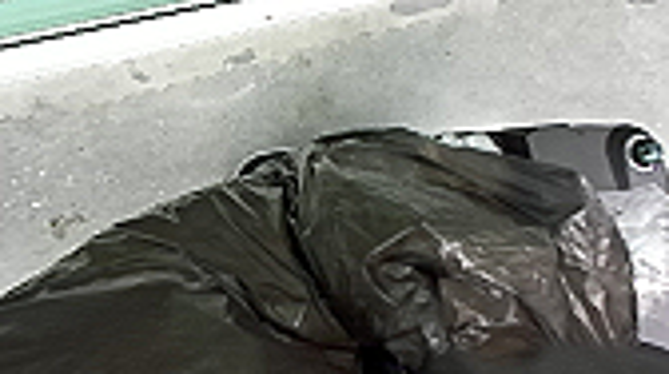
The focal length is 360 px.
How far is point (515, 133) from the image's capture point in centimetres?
55.1

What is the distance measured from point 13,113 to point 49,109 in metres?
0.058

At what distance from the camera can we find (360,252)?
0.126m

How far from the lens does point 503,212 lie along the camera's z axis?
0.143 meters

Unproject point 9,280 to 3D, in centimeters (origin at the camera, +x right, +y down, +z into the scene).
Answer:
(-57.2, 16.5, 63.6)

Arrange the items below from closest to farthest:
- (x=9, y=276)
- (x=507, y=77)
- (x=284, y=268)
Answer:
(x=284, y=268) < (x=9, y=276) < (x=507, y=77)

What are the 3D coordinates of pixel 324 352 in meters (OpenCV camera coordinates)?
(-0.003, 0.056, 0.123)

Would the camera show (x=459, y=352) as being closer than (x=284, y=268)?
Yes

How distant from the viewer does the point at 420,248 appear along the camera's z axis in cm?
12.3

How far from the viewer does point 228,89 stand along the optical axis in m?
0.728

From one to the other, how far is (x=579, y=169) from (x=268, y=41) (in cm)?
60.9

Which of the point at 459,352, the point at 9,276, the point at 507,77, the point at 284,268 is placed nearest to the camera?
the point at 459,352

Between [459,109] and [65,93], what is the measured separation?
80.1 centimetres

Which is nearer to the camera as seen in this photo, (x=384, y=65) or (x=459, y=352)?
(x=459, y=352)

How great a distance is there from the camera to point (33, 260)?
646mm

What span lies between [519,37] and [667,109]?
44.9cm

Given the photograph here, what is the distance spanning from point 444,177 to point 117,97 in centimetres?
72.3

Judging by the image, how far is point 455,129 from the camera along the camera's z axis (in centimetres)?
81.6

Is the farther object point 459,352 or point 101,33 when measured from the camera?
point 101,33

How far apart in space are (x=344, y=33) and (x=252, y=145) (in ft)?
1.035

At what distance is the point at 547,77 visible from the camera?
2.881 feet

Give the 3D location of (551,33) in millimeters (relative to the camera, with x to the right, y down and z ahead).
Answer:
(535, -379, 890)

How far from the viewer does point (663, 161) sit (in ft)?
1.766
